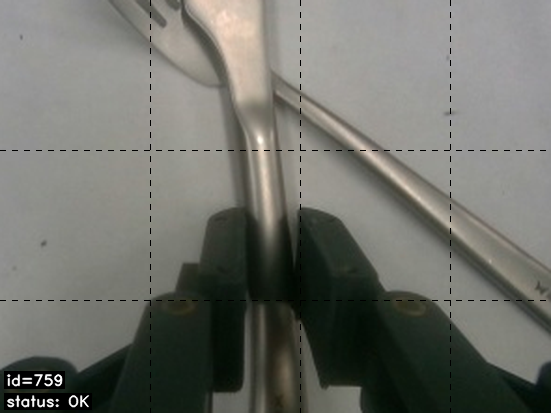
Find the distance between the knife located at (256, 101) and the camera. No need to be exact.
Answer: It's about 0.09 meters away.
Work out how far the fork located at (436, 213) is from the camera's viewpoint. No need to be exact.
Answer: It's roughly 0.11 meters from the lens.
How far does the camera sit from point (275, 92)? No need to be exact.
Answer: Depth: 0.11 meters.
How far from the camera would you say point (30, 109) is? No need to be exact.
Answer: Roughly 0.10 meters.
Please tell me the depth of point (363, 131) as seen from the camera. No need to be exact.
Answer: 0.11 meters or so.
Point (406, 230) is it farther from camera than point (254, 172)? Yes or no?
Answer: yes
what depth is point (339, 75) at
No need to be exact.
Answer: The camera is 0.11 meters from point (339, 75).
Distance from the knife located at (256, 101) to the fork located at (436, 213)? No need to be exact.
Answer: I'd say 0.06 meters.
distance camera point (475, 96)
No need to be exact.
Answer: The depth is 0.12 meters.
